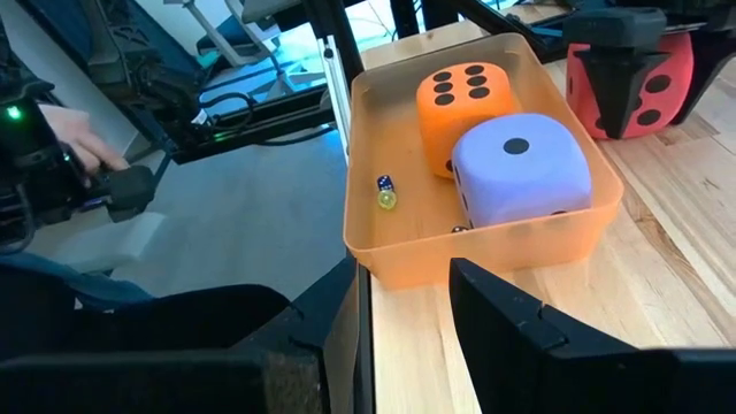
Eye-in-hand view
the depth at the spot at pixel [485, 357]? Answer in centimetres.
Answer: About 7.9cm.
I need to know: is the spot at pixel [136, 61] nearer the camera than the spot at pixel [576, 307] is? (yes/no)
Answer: No.
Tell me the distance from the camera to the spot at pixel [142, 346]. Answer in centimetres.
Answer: About 58.6cm.
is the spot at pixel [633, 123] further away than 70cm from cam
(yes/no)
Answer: No.
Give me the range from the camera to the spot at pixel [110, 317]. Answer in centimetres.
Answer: About 60.6cm.
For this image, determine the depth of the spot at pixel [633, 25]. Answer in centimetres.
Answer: About 24.5cm.
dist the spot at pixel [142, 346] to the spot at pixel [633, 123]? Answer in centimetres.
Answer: About 71.9cm.
